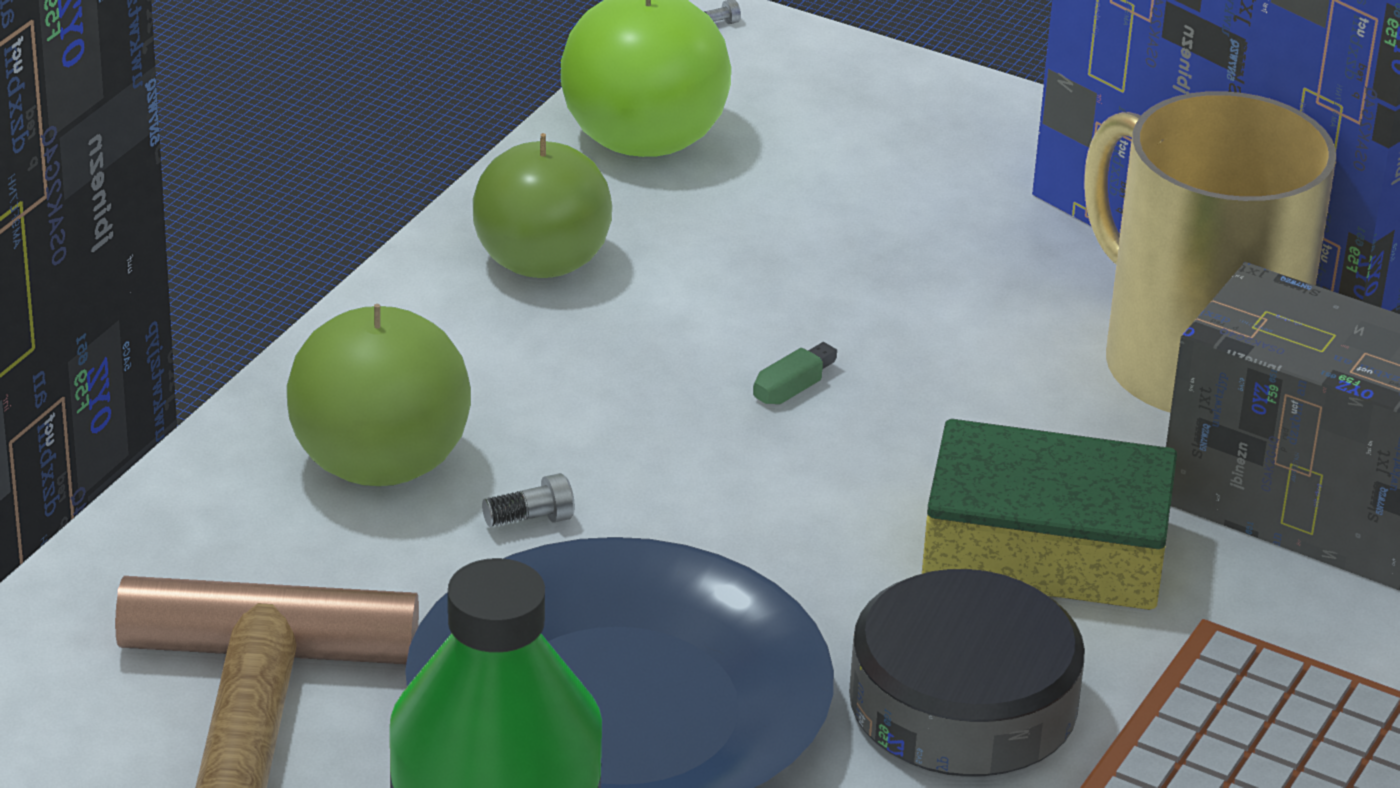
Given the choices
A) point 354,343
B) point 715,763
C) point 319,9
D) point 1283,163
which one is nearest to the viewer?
point 715,763

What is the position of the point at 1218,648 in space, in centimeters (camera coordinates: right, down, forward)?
(19.4, 9.5, 139.0)

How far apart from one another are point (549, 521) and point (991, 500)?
176 millimetres

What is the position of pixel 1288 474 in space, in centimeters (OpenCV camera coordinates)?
(22.9, 3.1, 144.6)

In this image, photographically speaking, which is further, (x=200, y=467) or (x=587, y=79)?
(x=587, y=79)

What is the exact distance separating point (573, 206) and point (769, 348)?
4.01 inches

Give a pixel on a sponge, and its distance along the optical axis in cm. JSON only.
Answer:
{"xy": [1052, 511], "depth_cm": 142.1}

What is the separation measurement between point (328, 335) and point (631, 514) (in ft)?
0.454

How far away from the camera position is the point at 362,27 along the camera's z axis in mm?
3518

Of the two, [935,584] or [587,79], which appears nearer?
[935,584]

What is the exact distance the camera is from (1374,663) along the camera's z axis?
4.633ft

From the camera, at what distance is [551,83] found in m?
3.448

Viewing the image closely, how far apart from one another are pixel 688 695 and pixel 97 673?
0.220m

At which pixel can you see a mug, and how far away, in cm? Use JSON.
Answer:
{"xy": [1198, 227], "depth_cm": 148.2}

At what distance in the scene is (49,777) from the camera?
4.380ft

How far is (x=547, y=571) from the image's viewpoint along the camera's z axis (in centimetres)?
141.4

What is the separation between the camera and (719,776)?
1.330m

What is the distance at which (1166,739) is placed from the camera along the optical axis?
1.347m

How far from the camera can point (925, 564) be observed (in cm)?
143.8
